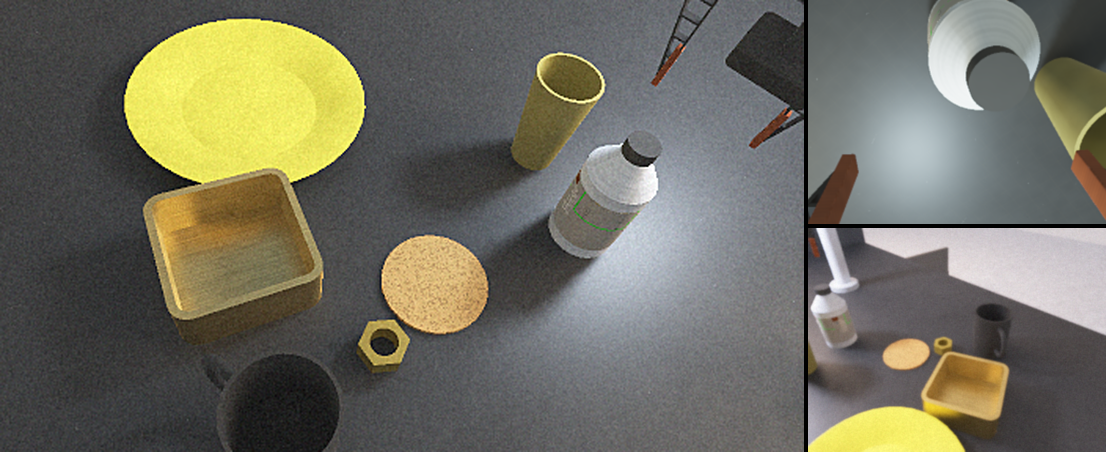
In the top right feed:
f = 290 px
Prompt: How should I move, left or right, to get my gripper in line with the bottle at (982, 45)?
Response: right

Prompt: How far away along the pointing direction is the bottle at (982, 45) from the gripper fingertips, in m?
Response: 0.060 m

